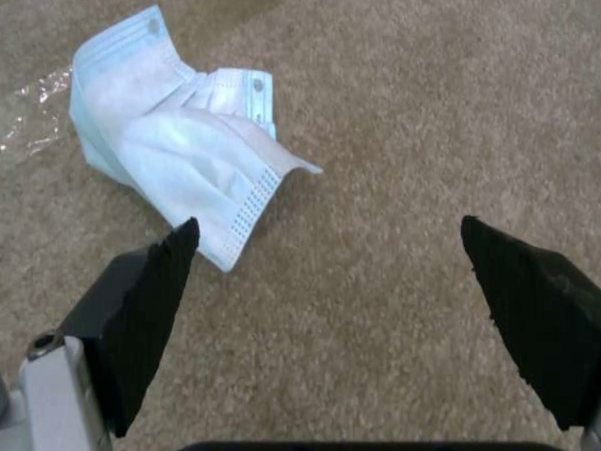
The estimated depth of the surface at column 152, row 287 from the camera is 9.2 centimetres.
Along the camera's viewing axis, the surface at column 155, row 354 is 9.2 centimetres out.
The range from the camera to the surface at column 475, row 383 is 15.0 centimetres.
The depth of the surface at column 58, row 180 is 17.4 centimetres.
